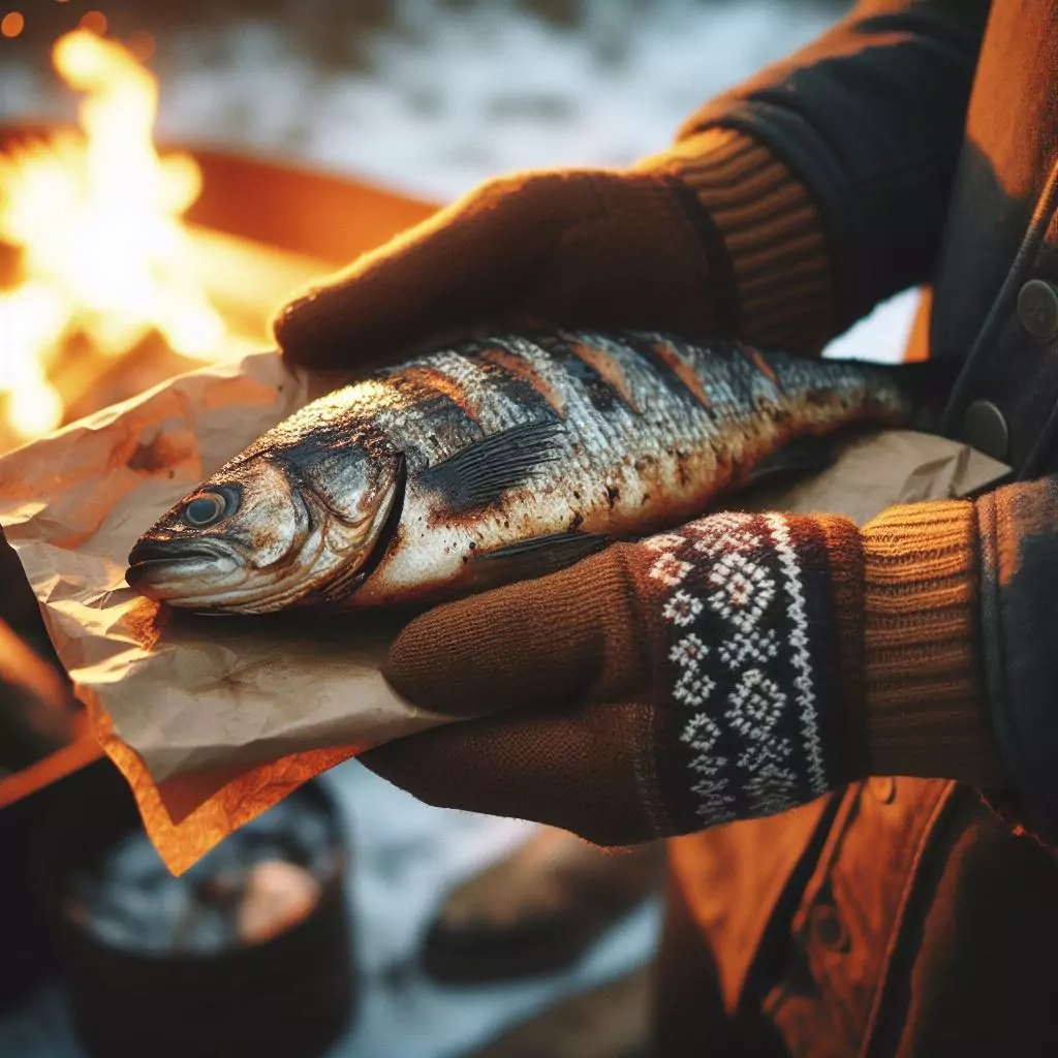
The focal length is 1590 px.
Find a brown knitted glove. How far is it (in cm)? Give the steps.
Position in the image: (705, 678)
Endpoints: (361, 757), (969, 630)
Size in the image = sqrt((969 - 361)^2 + (757 - 630)^2) = 621 px
Actual size: about 21.3 cm
Depth = focal length * actual size / size in the image = 1590 * 21.3 / 621 = 54.5 cm
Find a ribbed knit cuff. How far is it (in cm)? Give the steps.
Position in the image: (925, 647)
Endpoints: (914, 504), (935, 776)
Size in the image = sqrt((935 - 914)^2 + (776 - 504)^2) = 273 px
Actual size: about 9.2 cm
Depth = focal length * actual size / size in the image = 1590 * 9.2 / 273 = 53.6 cm
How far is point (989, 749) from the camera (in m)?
0.532
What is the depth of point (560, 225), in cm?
69.1
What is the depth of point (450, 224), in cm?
67.7
